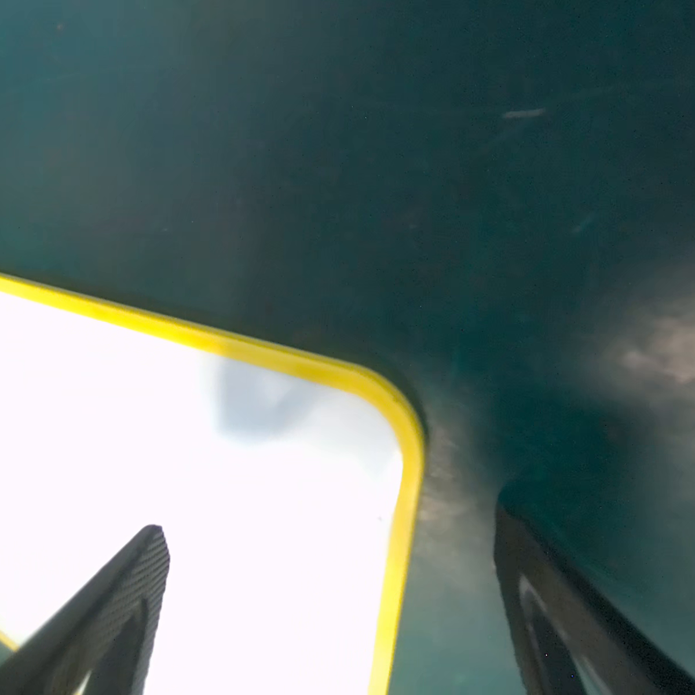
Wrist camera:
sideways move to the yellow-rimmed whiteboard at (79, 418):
10cm to the left
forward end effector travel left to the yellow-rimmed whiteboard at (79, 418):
6cm
